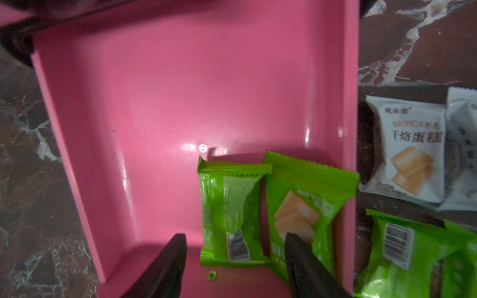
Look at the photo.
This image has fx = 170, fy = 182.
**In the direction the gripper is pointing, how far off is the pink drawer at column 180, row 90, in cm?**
5.9 cm

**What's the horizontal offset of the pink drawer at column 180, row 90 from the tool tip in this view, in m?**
Left 0.039 m

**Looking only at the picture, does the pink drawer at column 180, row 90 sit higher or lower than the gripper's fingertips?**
Higher

